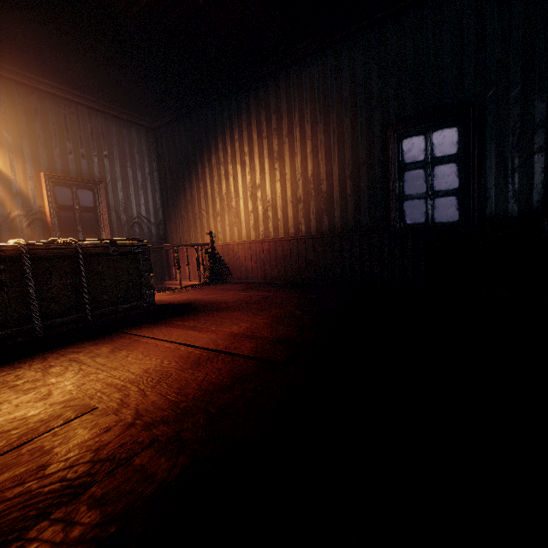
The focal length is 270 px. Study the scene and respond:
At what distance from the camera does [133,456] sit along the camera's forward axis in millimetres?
985

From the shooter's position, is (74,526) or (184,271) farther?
(184,271)

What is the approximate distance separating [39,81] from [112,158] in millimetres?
1559

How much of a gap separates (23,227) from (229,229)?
3555 millimetres

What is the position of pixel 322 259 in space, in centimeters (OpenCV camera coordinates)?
(84, -25, 475)

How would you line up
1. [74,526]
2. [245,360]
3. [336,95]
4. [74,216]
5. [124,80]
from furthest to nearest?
[74,216], [124,80], [336,95], [245,360], [74,526]

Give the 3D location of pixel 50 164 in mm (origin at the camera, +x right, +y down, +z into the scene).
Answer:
(-4105, -2002, 5023)

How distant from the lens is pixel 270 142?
507cm

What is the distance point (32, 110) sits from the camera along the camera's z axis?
189 inches

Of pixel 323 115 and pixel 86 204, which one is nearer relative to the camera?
pixel 323 115

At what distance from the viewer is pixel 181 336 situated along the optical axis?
7.57 ft

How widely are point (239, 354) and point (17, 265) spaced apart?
7.64ft

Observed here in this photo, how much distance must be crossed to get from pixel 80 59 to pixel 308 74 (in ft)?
12.2

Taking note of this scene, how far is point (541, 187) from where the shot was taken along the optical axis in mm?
3207

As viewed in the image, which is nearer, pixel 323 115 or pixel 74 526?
pixel 74 526

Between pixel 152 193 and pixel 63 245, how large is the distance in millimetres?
4372

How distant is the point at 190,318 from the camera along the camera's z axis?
2951mm

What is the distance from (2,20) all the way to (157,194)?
3.58 metres

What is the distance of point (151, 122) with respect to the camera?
6648mm

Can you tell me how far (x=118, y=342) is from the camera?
2.30 meters

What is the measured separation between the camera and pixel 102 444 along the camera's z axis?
106 cm

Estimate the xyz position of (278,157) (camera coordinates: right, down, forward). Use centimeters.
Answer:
(9, -212, 502)

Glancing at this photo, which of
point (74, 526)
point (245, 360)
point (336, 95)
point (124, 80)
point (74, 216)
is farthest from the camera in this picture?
point (74, 216)
